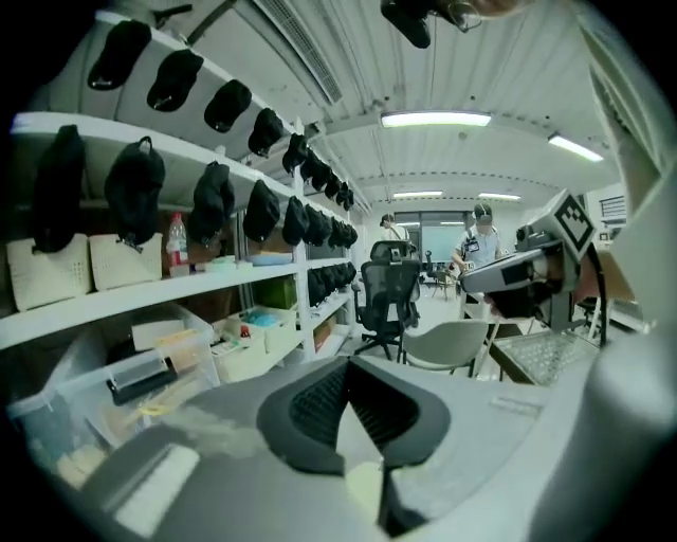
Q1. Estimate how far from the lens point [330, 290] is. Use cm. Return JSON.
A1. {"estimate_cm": 116.9}

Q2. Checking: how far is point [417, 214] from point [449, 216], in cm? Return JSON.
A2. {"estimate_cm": 97.9}

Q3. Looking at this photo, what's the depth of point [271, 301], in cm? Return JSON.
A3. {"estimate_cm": 123.4}

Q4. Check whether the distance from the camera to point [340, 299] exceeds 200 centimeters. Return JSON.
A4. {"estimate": false}

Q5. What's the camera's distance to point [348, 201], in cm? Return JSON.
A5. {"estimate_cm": 159.3}

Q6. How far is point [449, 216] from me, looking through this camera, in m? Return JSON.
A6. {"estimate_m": 4.092}

